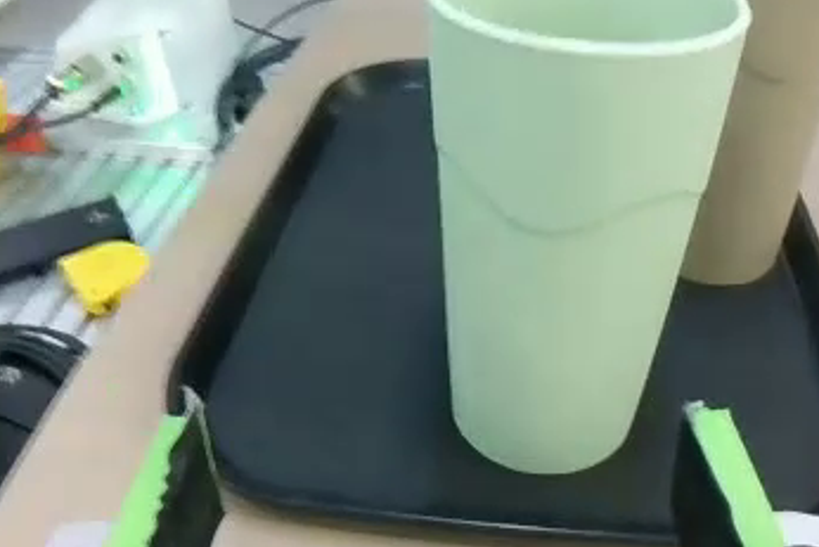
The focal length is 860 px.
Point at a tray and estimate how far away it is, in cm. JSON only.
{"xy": [316, 346], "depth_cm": 33.1}
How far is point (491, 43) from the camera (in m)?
0.197
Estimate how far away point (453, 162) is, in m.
0.232
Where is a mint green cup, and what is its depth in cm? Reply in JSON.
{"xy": [583, 62], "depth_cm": 18.8}
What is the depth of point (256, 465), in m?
0.278
